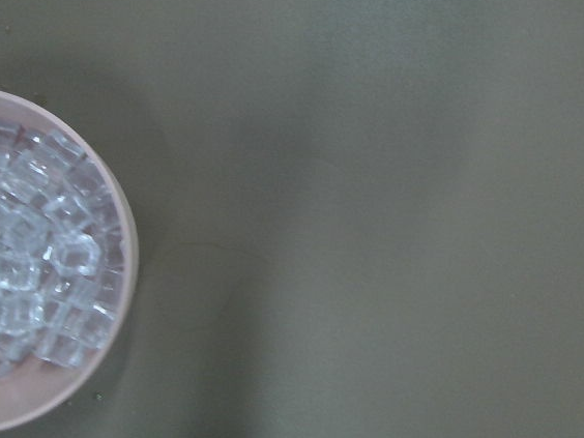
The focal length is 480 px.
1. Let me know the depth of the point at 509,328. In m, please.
0.359 m
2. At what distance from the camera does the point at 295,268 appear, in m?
0.359 m
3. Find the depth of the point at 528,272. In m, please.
0.359 m
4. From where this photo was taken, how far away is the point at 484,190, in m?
0.359 m
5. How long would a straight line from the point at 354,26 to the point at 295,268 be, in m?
0.186 m
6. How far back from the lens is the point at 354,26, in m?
0.360 m
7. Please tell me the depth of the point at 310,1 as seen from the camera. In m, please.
0.360 m
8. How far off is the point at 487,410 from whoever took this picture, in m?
0.359 m
